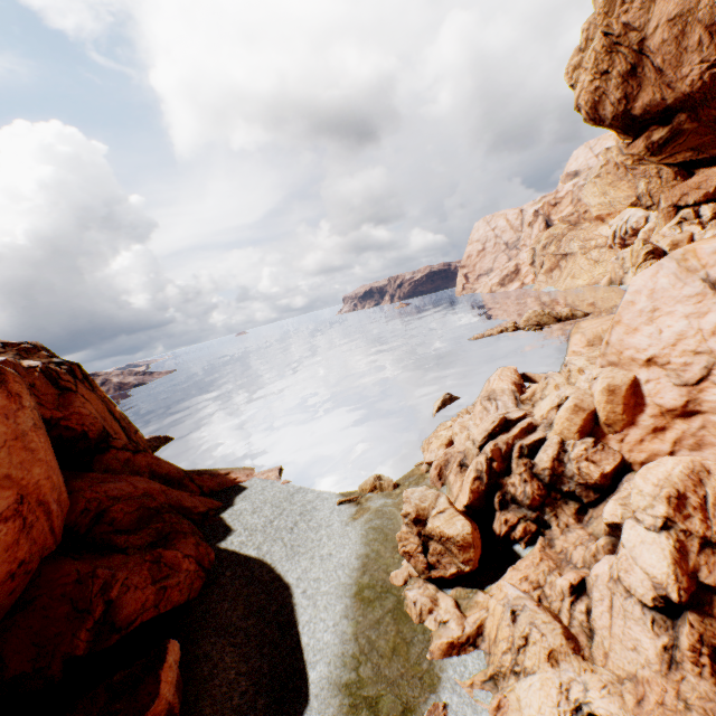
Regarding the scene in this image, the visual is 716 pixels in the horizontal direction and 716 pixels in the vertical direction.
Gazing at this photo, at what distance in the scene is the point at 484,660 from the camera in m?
10.9

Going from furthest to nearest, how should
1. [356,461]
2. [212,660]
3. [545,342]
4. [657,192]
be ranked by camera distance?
[657,192]
[545,342]
[356,461]
[212,660]

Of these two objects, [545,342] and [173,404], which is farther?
[173,404]

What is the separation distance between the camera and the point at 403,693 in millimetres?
10453

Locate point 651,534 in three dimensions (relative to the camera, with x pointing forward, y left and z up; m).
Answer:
(8.36, -6.86, -4.11)

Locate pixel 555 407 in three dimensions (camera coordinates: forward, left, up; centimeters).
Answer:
(1585, -874, -220)

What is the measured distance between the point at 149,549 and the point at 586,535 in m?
17.6

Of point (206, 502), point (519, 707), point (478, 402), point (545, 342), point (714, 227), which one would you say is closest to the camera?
point (519, 707)

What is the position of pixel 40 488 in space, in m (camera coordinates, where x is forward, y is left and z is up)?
(15.25, 13.51, -5.55)

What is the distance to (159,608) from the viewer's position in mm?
13469

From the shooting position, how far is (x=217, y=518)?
20484 mm

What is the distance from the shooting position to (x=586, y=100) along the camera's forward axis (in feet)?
119

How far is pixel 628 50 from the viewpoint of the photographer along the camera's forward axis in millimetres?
31438

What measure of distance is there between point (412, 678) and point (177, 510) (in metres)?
15.0

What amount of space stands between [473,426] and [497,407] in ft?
5.29

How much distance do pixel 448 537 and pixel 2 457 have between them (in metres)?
17.9

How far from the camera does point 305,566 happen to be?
1602 cm

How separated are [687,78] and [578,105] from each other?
1074 cm

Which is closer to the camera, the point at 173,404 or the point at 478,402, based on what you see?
the point at 478,402

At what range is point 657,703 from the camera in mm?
7707

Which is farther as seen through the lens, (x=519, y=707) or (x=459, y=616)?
(x=459, y=616)

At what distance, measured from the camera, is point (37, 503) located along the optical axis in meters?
14.9

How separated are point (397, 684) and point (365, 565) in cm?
484
